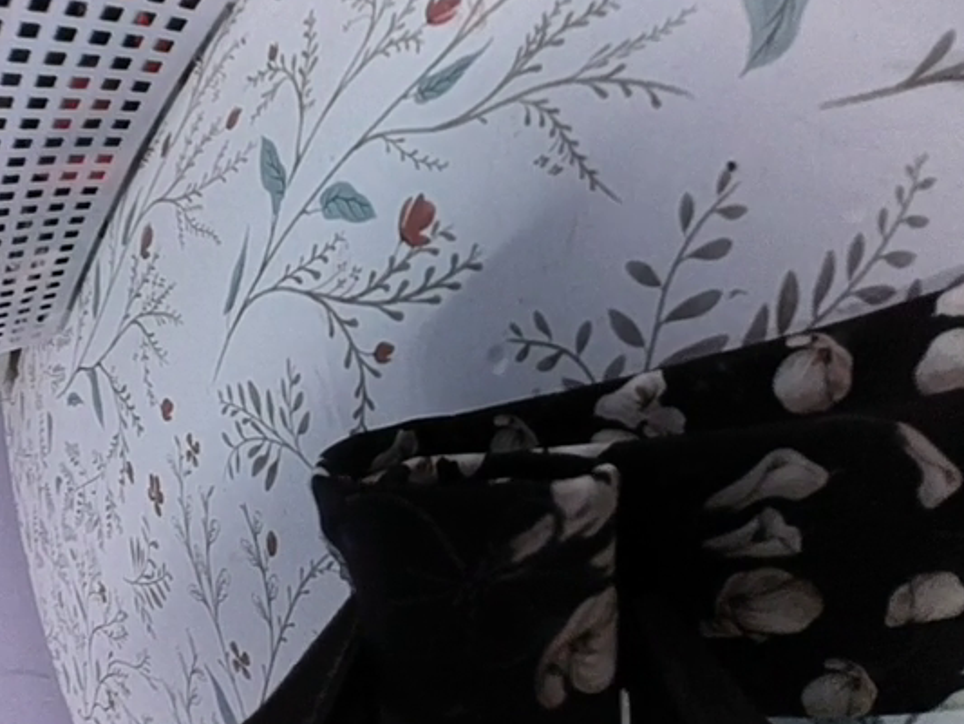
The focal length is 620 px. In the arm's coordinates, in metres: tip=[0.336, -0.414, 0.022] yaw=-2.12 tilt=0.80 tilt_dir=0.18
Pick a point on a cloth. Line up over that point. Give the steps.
Cloth: at (832, 520)
Where the gripper would land: (560, 593)
Gap right in the picture ≈ 0.049 m
Gap up in the picture ≈ 0.021 m
Picture right, in the arm's axes = (cos(yaw), sin(yaw)) = (cos(-2.12), sin(-2.12)) = (-0.522, -0.853)
Picture up, in the arm's axes = (-sin(yaw), cos(yaw)) = (0.853, -0.522)
Move = gap right * picture right + gap up * picture up = 0.049 * (-0.522, -0.853) + 0.021 * (0.853, -0.522) = (-0.008, -0.053) m
New position = tip + move = (0.336, -0.414) + (-0.008, -0.053) = (0.328, -0.467) m
Length of the move = sqrt((-0.008)^2 + (-0.053)^2) = 0.054 m
Lined up before the move (within 0.02 m)? 0.054 >= 0.02, so no
